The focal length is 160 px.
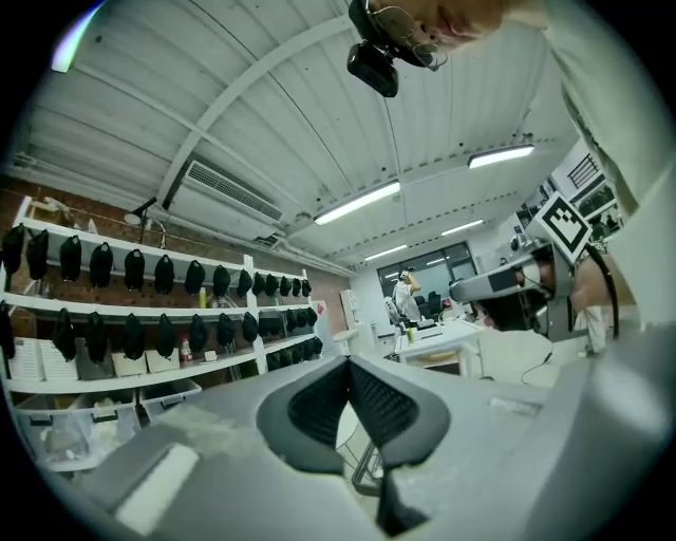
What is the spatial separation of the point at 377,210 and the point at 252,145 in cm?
220.2

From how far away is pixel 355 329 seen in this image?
4.08 meters

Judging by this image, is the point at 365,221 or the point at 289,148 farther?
the point at 365,221

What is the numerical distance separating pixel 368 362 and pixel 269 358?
1629 mm

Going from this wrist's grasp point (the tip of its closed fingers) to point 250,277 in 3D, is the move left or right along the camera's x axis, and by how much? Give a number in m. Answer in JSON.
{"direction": "left", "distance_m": 0.886}

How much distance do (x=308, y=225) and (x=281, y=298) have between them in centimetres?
125.6

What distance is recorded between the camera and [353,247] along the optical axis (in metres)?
4.11

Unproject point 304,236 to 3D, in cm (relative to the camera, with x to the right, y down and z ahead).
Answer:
(-75.4, -81.1, 310.4)

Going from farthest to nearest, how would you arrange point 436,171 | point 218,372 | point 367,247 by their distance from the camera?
point 367,247, point 436,171, point 218,372

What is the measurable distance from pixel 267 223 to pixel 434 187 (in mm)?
2727

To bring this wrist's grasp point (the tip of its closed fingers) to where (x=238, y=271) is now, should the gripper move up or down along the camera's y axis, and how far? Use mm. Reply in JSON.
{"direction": "up", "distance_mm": 107}

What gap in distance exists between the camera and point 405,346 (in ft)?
4.52

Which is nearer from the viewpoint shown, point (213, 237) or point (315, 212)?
point (213, 237)

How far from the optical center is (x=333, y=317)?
13.296ft

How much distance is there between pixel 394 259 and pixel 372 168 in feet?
11.80

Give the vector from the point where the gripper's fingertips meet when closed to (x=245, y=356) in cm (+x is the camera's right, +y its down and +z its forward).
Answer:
(-83.9, 63.7, 105.6)

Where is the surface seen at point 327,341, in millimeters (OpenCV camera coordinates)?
(-231, 1054, 2455)

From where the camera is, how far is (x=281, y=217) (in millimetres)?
1994

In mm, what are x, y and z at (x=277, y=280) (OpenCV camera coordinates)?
(-728, 46, 1711)

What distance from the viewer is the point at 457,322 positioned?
1.50 m

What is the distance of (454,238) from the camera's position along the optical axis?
14.792 feet

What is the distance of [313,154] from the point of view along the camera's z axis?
4.753 ft

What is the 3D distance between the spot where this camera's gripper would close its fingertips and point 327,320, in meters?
2.66

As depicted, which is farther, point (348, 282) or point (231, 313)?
point (348, 282)

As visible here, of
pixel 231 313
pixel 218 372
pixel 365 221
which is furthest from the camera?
pixel 365 221

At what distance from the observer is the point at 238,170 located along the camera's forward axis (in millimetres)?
1352

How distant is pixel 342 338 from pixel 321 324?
33.32 inches
